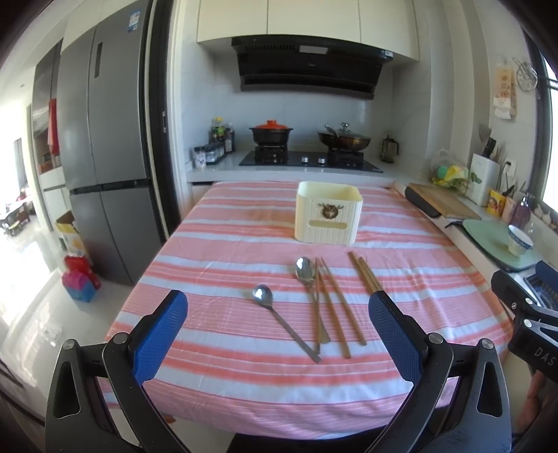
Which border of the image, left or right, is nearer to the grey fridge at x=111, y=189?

left

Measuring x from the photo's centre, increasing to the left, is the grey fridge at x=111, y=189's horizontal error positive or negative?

positive

